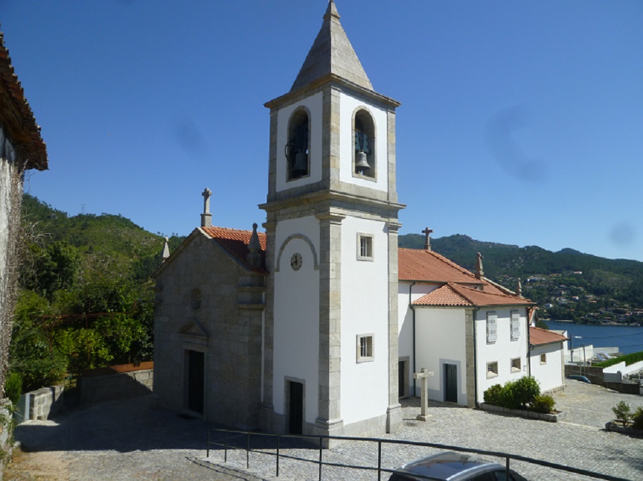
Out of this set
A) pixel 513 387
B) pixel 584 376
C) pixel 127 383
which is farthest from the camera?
pixel 584 376

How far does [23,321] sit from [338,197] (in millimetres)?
13433

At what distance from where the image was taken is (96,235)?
225 feet

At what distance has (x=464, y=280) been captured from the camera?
2381 centimetres

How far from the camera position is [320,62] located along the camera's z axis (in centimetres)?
1512

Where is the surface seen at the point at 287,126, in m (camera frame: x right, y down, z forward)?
(-1.16, -3.87, 15.62)

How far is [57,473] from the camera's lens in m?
11.4

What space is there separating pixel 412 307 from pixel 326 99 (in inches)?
413

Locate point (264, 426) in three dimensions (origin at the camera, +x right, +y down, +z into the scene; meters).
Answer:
(-1.88, 6.13, 15.11)

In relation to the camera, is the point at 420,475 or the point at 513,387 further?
the point at 513,387

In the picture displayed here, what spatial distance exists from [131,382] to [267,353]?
33.3 ft

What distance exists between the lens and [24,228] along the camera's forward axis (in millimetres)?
9797

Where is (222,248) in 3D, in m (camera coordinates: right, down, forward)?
(-3.66, 0.31, 16.91)

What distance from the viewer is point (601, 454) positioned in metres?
12.7

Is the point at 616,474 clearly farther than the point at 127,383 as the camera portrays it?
No

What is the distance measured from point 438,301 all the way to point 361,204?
7.73 m

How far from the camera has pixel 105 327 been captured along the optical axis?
891 inches

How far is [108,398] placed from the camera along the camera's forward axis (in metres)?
20.7

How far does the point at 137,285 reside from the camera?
37.6 metres

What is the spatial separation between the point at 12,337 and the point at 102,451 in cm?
662

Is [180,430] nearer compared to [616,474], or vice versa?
[616,474]

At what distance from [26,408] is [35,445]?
358cm

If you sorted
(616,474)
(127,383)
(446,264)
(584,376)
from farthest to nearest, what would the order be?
(584,376) > (446,264) > (127,383) > (616,474)
